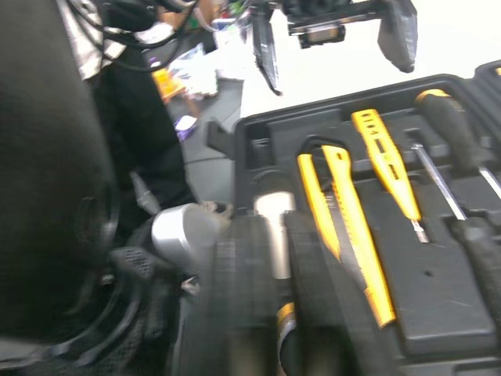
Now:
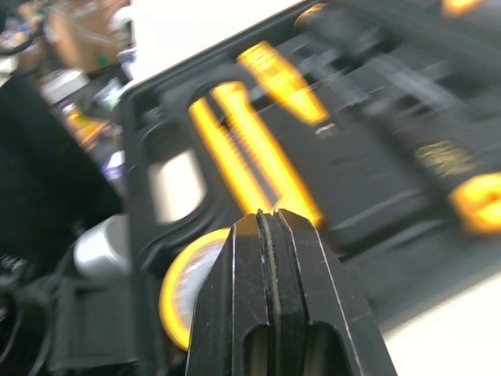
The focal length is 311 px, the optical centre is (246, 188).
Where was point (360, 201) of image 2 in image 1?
[437, 321]
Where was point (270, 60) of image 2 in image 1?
[379, 134]
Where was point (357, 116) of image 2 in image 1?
[454, 233]
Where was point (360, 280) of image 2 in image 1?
out of view
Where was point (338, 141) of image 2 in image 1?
[430, 252]
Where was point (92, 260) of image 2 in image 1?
[167, 239]
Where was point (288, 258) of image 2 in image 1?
out of view
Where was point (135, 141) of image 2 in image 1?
[247, 180]
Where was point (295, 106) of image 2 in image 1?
[396, 197]
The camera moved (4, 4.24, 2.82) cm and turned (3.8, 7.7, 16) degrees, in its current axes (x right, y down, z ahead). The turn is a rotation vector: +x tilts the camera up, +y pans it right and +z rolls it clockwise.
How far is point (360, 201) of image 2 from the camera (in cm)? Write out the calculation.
Match in image 1: (437, 321)
Lens distortion: small
With the camera's turn undone = (437, 321) rotated by (-3.8, -7.7, -16) degrees = (417, 285)
Disparity in y = 285 - 201 = 84 px
Pixels from centre = 285 - 188 = 97 px
Depth = (focal length × move down - pixels from centre × move ahead) / disparity = (311 × 4.24 - 97 × 2.82) / 84 = (1318.64 - 273.54) / 84 = 1045.1 / 84 = 12.4 cm
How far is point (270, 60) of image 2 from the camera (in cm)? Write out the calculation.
Match in image 1: (379, 134)
Lens distortion: small
With the camera's turn undone = (379, 134) rotated by (-3.8, -7.7, -16) degrees = (315, 130)
Disparity in y = 130 - 60 = 70 px
Pixels from centre = 130 - 188 = -58 px
Depth = (focal length × move down - pixels from centre × move ahead) / disparity = (311 × 4.24 - (-58) × 2.82) / 70 = (1318.64 - (-163.56)) / 70 = 1482.2 / 70 = 21.2 cm
